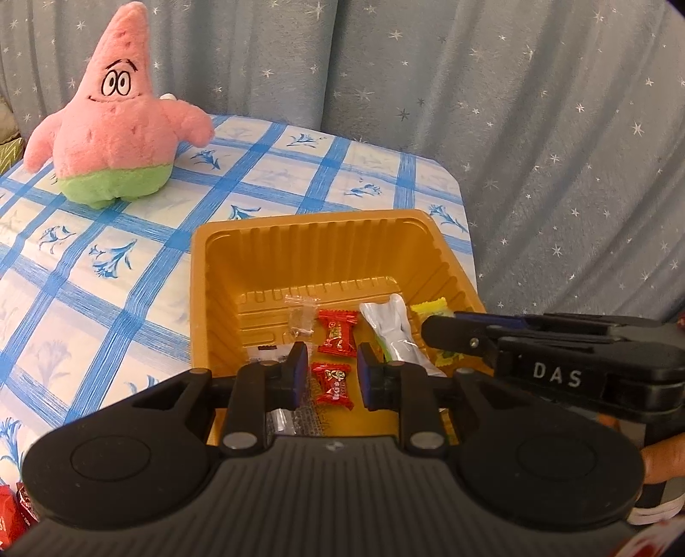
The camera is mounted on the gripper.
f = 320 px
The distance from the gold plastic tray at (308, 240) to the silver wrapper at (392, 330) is 10 cm.
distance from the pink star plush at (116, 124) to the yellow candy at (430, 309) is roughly 34 cm
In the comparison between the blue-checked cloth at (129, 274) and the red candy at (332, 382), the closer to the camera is the red candy.
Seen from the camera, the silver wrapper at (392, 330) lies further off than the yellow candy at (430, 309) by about 6 cm.
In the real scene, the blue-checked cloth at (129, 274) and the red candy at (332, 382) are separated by 23 cm, point to point.
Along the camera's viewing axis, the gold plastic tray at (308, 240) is 27 cm out.
